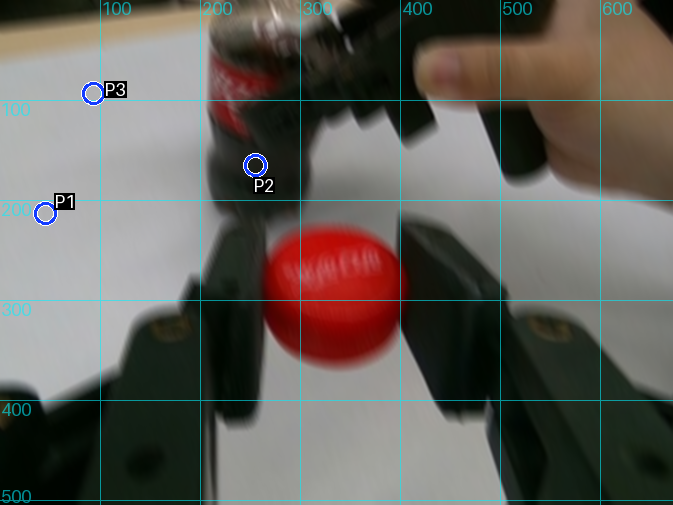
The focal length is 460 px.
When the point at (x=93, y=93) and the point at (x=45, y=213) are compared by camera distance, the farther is the point at (x=93, y=93).
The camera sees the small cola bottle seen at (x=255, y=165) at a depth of 24.2 centimeters.
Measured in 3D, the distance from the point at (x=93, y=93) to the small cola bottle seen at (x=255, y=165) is 17.6 centimeters.
